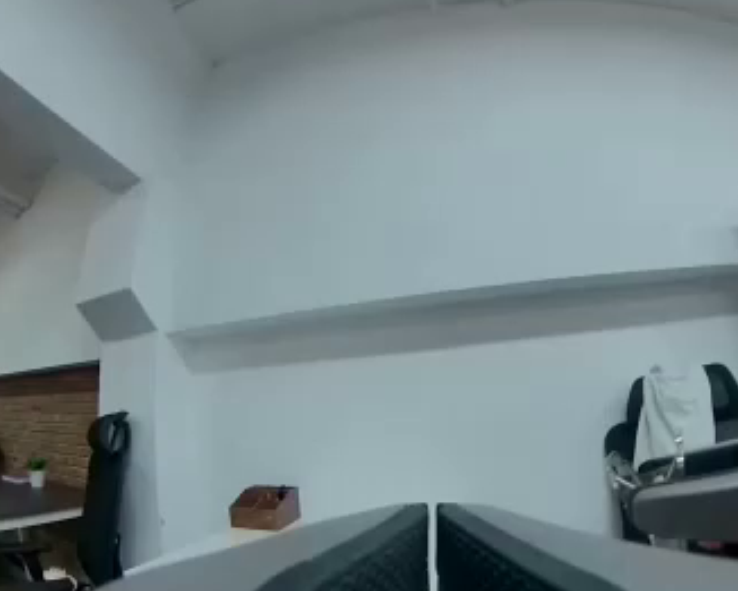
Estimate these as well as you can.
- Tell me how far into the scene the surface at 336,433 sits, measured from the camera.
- I'd say 117.2 centimeters.
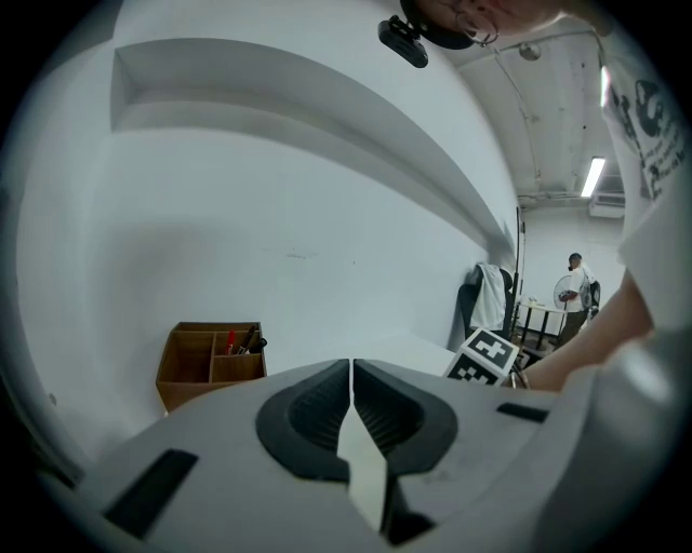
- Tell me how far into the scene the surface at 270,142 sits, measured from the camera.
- I'd say 32.4 centimeters.
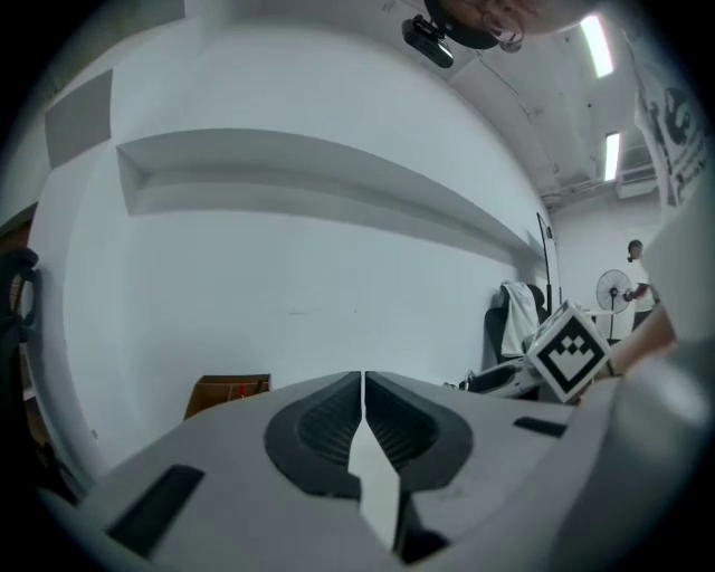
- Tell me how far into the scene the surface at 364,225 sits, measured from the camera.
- I'd say 56.7 centimeters.
